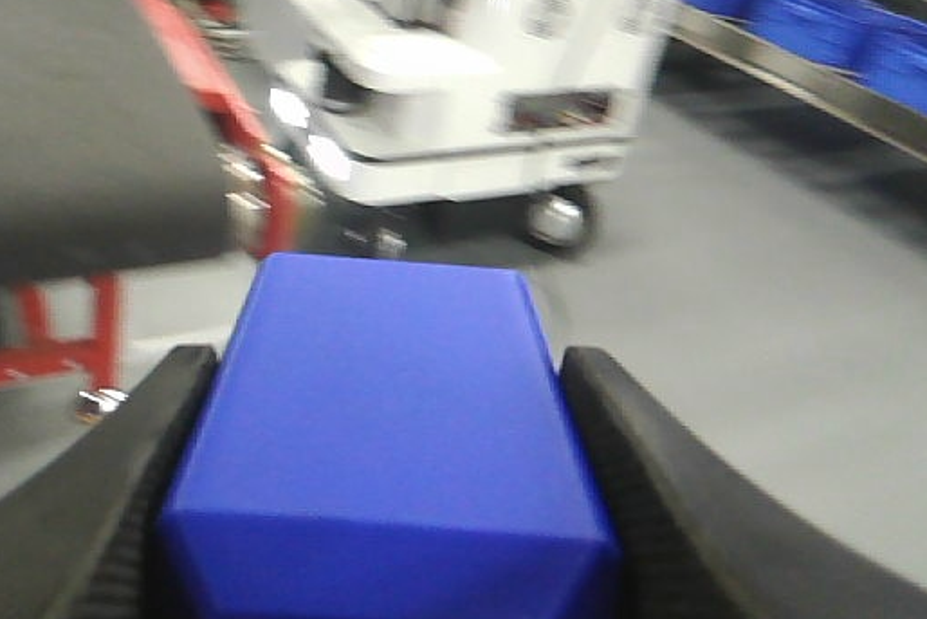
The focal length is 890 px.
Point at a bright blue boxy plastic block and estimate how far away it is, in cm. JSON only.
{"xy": [383, 489], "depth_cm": 9.0}
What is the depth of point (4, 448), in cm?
141.4
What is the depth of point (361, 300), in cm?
13.6
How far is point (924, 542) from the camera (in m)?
1.551
